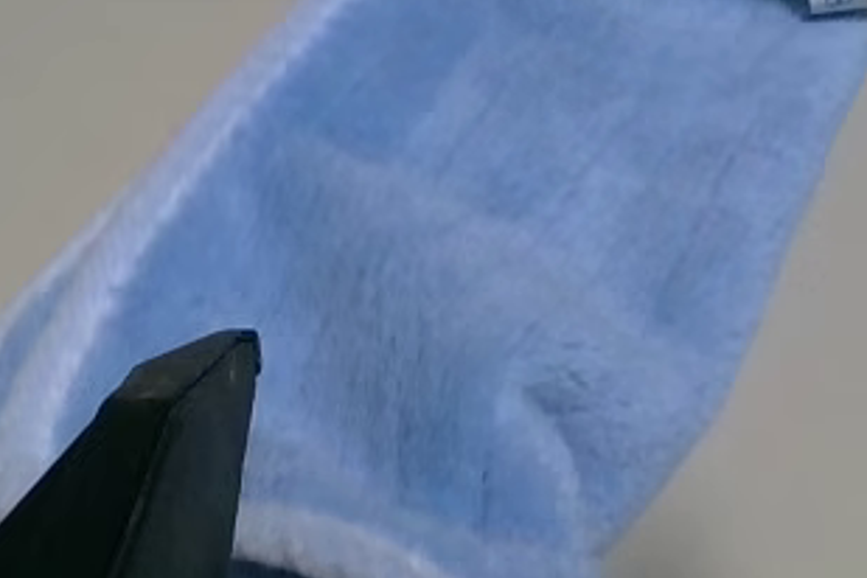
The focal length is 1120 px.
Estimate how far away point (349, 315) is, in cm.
18.3
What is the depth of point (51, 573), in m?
0.078
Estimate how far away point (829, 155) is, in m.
0.216
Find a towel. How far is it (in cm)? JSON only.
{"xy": [495, 197], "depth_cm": 20.2}
